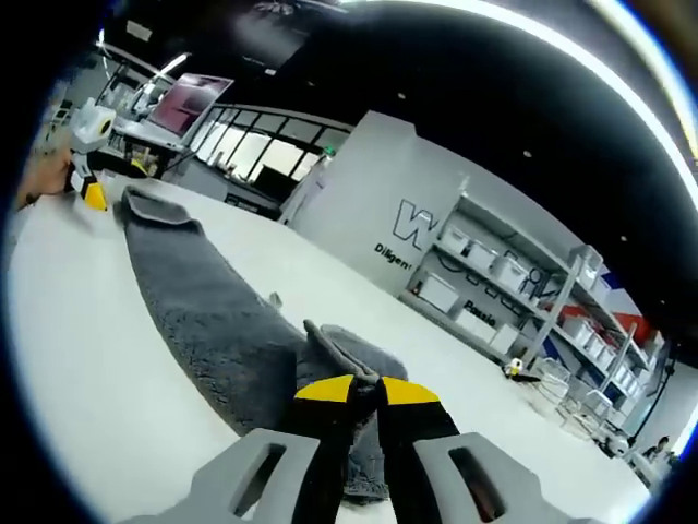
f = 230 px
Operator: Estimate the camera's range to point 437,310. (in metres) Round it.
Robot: Point 437,310 appears at a camera distance of 2.3 m.
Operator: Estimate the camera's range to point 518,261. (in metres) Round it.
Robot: Point 518,261 appears at a camera distance of 2.4 m.
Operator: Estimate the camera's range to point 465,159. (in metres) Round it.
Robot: Point 465,159 appears at a camera distance of 2.6 m.
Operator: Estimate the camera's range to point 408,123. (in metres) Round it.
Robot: Point 408,123 appears at a camera distance of 2.7 m.
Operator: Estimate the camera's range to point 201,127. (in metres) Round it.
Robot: Point 201,127 appears at a camera distance of 3.8 m.
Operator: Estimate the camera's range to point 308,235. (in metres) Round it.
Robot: Point 308,235 appears at a camera distance of 2.9 m.
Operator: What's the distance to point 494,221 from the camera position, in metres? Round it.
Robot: In this image, the depth of point 494,221 is roughly 2.1 m.
